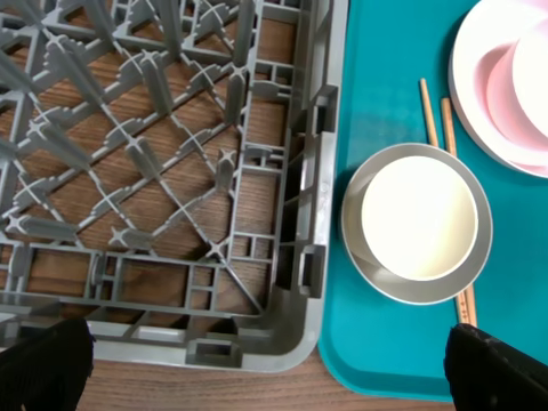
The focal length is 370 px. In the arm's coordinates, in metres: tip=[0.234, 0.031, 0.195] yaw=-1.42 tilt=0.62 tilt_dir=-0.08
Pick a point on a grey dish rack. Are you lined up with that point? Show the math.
Grey dish rack: pixel (247, 331)
Going straight down, the gripper lands at: (229, 286)
Gap right in the picture ~ 0.009 m
Gap up in the picture ~ -0.026 m
Picture right, in the arm's axes = (cos(yaw), sin(yaw)) = (cos(-1.42), sin(-1.42)) = (0.150, -0.989)
Picture up, in the arm's axes = (-sin(yaw), cos(yaw)) = (0.989, 0.150)
Move = gap right * picture right + gap up * picture up = 0.009 * (0.150, -0.989) + (-0.026) * (0.989, 0.150) = (-0.024, -0.013) m
New position = tip + move = (0.234, 0.031) + (-0.024, -0.013) = (0.210, 0.018) m
Distance to move = sqrt((-0.024)**2 + (-0.013)**2) = 0.027 m
Lined up (within 0.02 m)? 0.027 >= 0.02, so no
